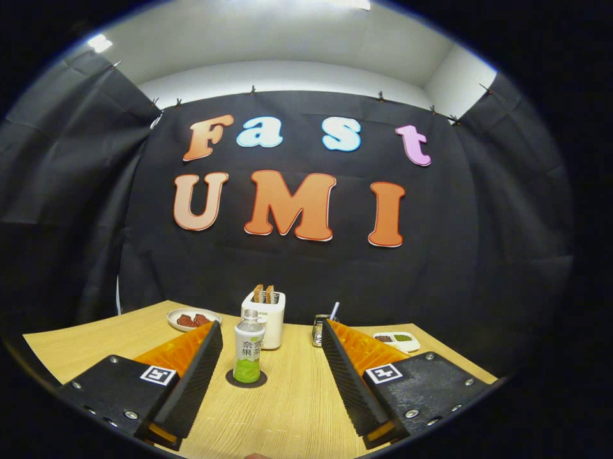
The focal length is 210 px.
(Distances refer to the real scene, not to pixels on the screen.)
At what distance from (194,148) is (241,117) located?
1.084ft

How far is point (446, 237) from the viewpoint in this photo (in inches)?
31.11

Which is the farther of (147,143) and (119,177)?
(147,143)

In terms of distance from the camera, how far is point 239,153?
910 mm

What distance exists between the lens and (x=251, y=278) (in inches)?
30.72

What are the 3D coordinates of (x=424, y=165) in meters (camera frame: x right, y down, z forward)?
(0.603, -0.364, 0.877)

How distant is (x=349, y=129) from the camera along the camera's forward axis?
92.7 cm

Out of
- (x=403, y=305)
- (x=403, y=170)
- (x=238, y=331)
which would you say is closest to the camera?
(x=238, y=331)

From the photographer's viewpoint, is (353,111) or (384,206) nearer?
(384,206)

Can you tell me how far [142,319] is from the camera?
464 millimetres

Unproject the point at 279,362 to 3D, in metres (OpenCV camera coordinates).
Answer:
(-0.050, 0.364, 0.402)

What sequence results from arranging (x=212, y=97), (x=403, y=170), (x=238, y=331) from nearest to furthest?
(x=238, y=331)
(x=403, y=170)
(x=212, y=97)

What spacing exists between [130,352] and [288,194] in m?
0.826

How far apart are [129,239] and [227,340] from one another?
2.906 feet

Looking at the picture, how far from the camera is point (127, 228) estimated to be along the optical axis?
0.855 meters

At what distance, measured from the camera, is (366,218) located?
2.665 feet

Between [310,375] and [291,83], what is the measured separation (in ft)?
5.608

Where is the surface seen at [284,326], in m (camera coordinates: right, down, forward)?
(-0.063, 0.372, 0.626)

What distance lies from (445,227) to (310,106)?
3.236 ft

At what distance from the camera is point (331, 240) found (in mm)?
796

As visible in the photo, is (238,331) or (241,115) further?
(241,115)

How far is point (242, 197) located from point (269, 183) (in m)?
0.134

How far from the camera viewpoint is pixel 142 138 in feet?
3.129
